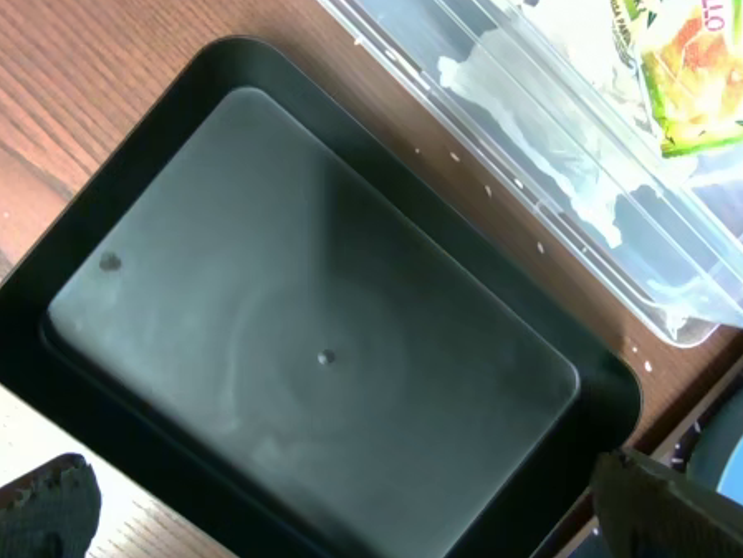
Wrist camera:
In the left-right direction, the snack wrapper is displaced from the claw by 0.157 m right.
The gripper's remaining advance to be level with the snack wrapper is 0.196 m.
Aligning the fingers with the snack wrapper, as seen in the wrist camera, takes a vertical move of 0.071 m up.
